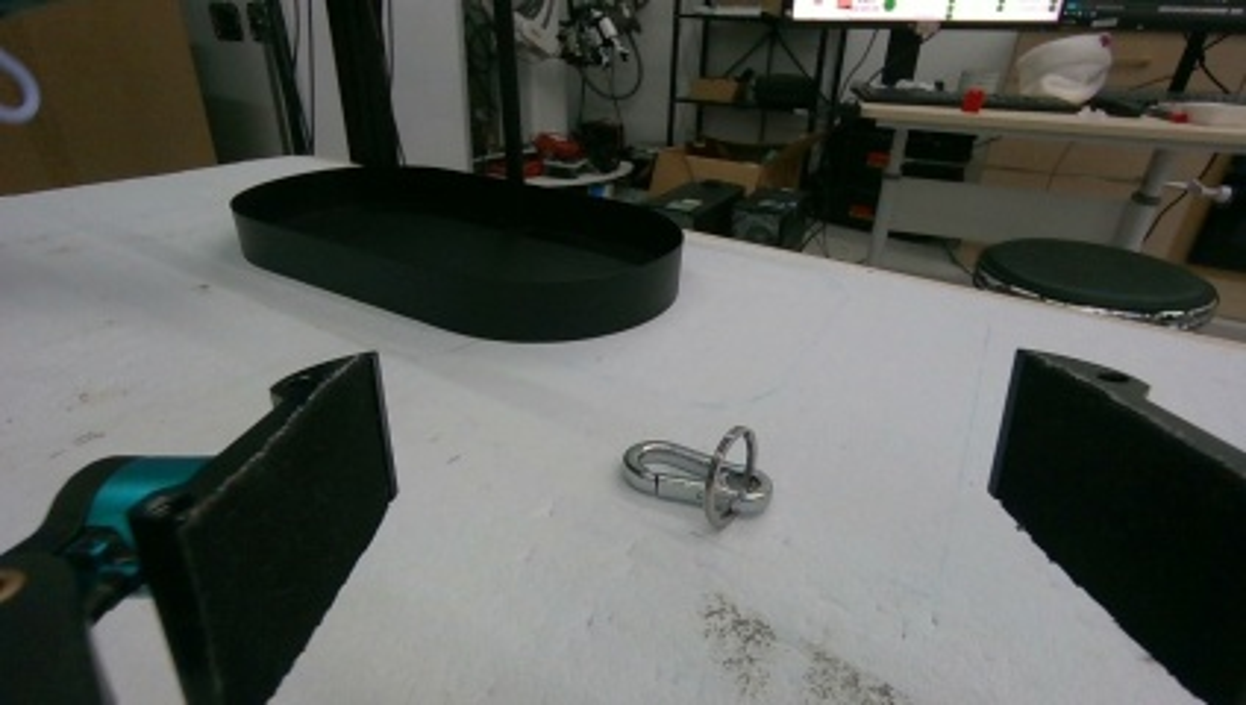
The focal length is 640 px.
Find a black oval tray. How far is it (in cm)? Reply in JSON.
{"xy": [503, 259], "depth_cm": 38.7}
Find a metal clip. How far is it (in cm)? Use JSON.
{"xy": [724, 486], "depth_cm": 19.7}
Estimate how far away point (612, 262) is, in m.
0.386
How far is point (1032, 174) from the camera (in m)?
2.038
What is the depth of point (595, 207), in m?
0.412
